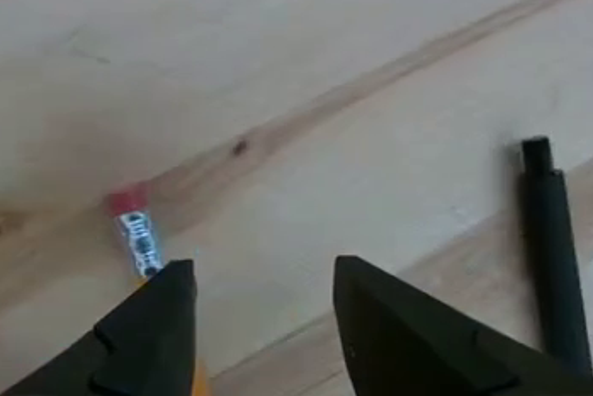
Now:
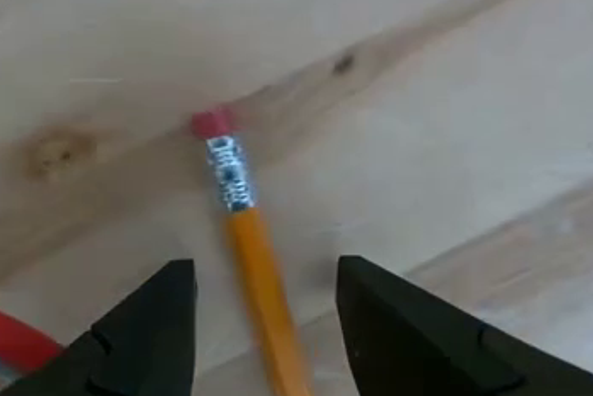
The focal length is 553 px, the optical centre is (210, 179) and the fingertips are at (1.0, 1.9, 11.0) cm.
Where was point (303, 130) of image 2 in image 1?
[204, 204]
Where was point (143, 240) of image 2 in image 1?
[65, 306]
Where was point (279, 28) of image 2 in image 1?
[184, 121]
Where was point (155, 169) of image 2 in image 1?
[76, 241]
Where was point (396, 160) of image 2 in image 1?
[286, 226]
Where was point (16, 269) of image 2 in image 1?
out of view
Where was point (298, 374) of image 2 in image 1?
out of view
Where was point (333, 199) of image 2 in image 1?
[232, 261]
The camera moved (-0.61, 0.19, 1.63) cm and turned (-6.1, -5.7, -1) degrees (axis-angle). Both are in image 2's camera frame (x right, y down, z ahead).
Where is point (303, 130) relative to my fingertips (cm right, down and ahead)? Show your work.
Match in image 1: (204, 204)
Lens distortion: small
Corrected for the turn = (204, 204) rotated by (6.1, 5.7, 1) degrees = (259, 145)
Shift in x = 259 - 303 = -44 px
Pixels from centre = 259 - 210 = 49 px
Depth = (focal length * move right - pixels from centre * move ahead) / shift = (553 * (-0.61) - 49 * 1.63) / (-44) = (-337.33 - 79.87) / (-44) = -417.2 / (-44) = 9.5 cm
Right of the camera = (x - centre x) * depth / focal length = (303 - 210) * 9.5 / 553 = 1.6 cm
Down from the camera = (y - centre y) * depth / focal length = (130 - 179) * 9.5 / 553 = -0.8 cm
From the fingertips = (right, down, depth) - fingertips = (1.6, -0.8, 9.5) - (1.0, 1.9, 11.0) = (0.6, -2.7, -1.5) cm
Would closing now pinch that exact spot? no
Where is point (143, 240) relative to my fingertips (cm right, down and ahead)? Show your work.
Match in image 1: (65, 306)
Lens distortion: small
Corrected for the turn = (65, 306) rotated by (6.1, 5.7, 1) degrees = (123, 241)
Shift in x = 123 - 143 = -20 px
Pixels from centre = 123 - 210 = -87 px
Depth = (focal length * move right - pixels from centre * move ahead) / shift = (553 * (-0.61) - (-87) * 1.63) / (-20) = (-337.33 - (-141.81)) / (-20) = -195.52 / (-20) = 9.8 cm
Right of the camera = (x - centre x) * depth / focal length = (143 - 210) * 9.8 / 553 = -1.2 cm
Down from the camera = (y - centre y) * depth / focal length = (240 - 179) * 9.8 / 553 = 1.1 cm
From the fingertips = (right, down, depth) - fingertips = (-1.2, 1.1, 9.8) - (1.0, 1.9, 11.0) = (-2.2, -0.8, -1.2) cm
Would closing now pinch that exact spot? maybe
